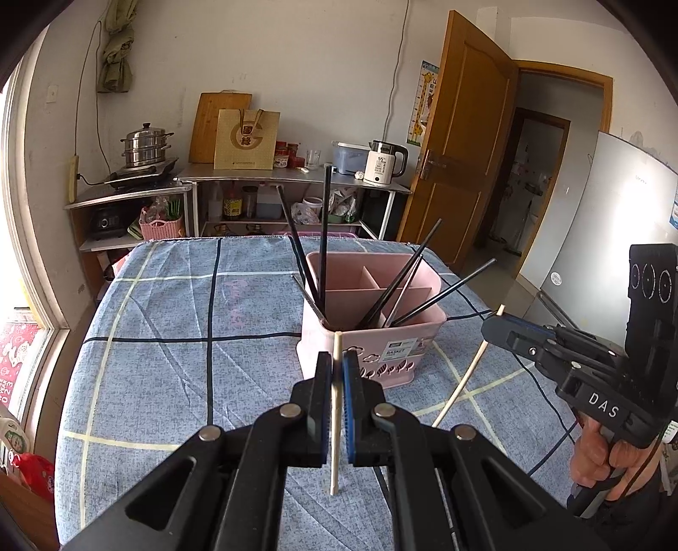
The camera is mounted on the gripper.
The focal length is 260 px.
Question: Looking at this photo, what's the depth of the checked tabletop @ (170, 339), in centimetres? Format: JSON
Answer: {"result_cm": 30.1}

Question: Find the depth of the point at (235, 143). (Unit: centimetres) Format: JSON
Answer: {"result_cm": 106.0}

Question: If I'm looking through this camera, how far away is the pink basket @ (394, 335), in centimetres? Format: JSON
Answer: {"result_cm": 25.2}

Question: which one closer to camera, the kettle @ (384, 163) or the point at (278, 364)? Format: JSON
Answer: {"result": "point at (278, 364)"}

